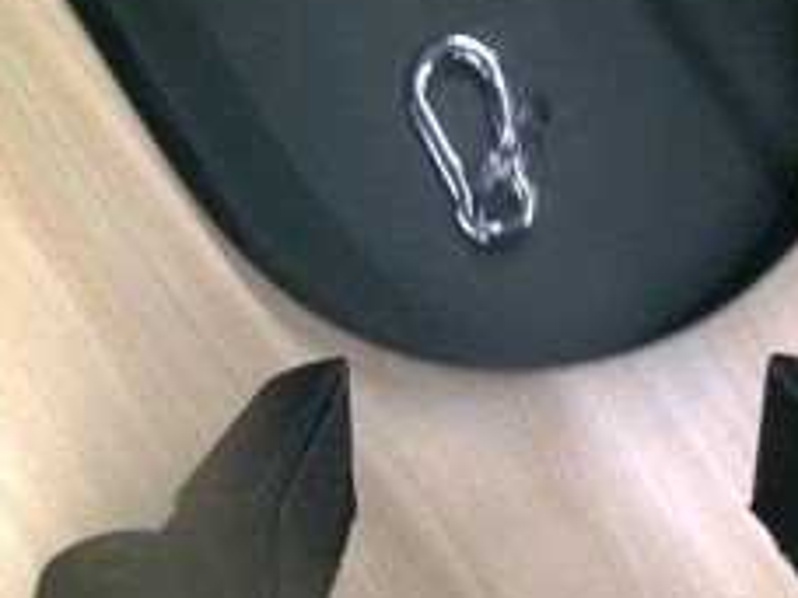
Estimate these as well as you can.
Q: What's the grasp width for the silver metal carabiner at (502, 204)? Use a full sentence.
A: Measured across, the silver metal carabiner at (502, 204) comes to 2.2 centimetres.
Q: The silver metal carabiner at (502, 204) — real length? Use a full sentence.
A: The longest measurement of the silver metal carabiner at (502, 204) is around 5.0 centimetres.
